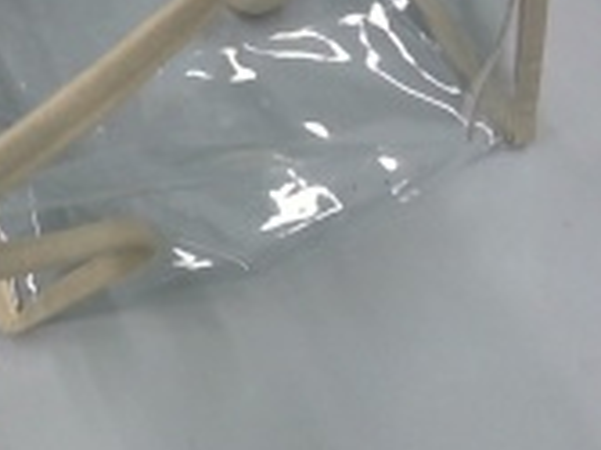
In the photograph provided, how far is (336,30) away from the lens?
15.21 inches

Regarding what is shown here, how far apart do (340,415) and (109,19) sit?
8.35 inches

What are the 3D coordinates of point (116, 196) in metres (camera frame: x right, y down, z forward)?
(-0.078, -0.012, 0.326)

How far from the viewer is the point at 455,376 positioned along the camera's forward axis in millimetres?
315

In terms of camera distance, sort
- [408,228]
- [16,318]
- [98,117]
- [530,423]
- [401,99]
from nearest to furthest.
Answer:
1. [98,117]
2. [16,318]
3. [530,423]
4. [408,228]
5. [401,99]

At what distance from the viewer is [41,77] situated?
0.35 metres

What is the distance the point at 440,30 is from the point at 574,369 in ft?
0.57

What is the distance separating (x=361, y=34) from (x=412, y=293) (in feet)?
0.45

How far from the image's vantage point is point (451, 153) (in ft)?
1.19

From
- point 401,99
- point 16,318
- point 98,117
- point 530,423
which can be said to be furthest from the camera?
point 401,99

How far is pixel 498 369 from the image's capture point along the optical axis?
32.0 cm

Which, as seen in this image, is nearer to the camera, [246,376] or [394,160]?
[246,376]

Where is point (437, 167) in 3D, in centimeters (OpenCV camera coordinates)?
(6.1, -2.6, 35.8)

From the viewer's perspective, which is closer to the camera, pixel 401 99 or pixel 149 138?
pixel 149 138

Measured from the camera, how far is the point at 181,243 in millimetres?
321

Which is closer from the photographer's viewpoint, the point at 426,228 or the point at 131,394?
the point at 131,394

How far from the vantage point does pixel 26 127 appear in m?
0.14

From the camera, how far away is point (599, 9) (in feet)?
1.38

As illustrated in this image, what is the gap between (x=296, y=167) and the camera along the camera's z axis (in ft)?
1.14

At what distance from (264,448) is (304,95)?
0.16 metres

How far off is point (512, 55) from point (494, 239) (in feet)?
0.26

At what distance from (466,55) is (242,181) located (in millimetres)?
135

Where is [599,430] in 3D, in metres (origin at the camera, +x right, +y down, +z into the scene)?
(0.115, 0.079, 0.315)
